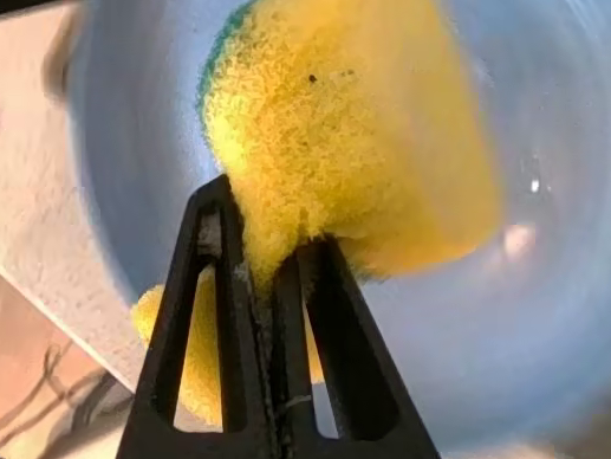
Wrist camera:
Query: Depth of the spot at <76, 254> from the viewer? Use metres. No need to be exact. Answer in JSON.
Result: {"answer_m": 0.39}
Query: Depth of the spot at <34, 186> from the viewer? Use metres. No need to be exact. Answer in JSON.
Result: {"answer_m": 0.40}
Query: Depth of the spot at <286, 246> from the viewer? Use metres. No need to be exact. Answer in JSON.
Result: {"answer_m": 0.13}
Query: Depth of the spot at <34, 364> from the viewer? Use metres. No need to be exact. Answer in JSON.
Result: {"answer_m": 1.43}
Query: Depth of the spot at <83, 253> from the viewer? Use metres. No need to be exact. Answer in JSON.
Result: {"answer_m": 0.39}
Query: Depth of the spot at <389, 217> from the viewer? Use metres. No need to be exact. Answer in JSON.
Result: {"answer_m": 0.14}
